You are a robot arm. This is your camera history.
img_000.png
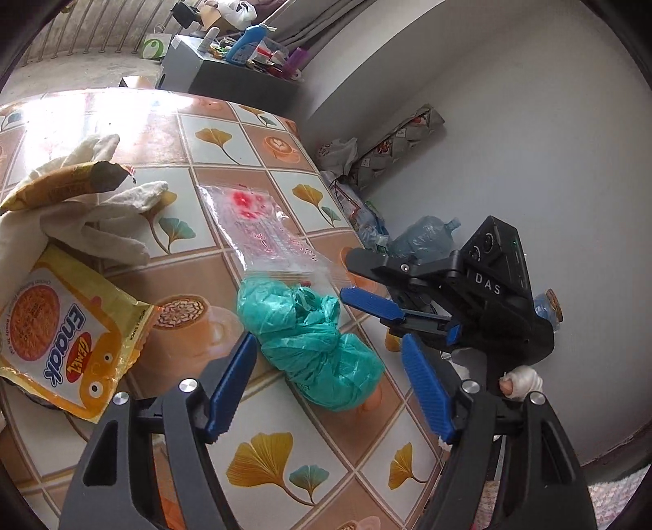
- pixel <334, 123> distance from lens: 120.6 cm
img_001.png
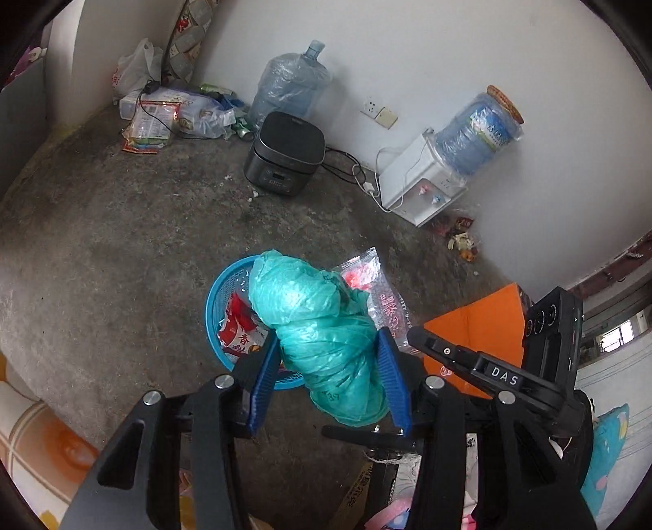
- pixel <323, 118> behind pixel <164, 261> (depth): 49.6 cm
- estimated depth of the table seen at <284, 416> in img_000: 15.0 cm
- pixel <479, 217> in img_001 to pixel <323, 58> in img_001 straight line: 128.7 cm
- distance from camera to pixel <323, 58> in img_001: 79.5 cm
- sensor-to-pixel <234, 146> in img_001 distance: 85.8 cm
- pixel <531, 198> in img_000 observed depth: 107.1 cm
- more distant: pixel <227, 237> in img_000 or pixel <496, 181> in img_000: pixel <496, 181> in img_000
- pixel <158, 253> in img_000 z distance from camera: 14.7 cm
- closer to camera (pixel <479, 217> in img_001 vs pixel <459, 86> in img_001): pixel <459, 86> in img_001
